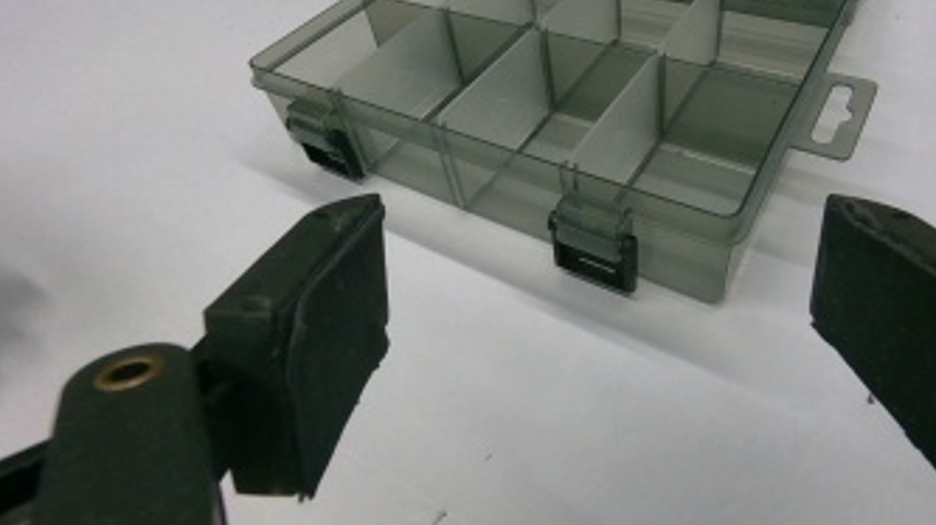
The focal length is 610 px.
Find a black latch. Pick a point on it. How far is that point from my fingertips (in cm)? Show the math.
Where the fingertips would meet: pixel (595, 228), depth ≈ 11.2 cm
Black latch: pixel (594, 245), depth ≈ 17.7 cm
Forward = object depth − fingertip depth = 17.7 − 11.2 = 6.5 cm
Right of the fingertips ≈ 0.5 cm
Down from the fingertips ≈ 0.9 cm
Total distance = √(forward² + right² + down²) = √(6.5² + 0.5² + 0.9²) = 6.6 cm
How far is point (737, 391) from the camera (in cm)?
16.6
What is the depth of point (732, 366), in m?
0.171
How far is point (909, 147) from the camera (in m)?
0.224
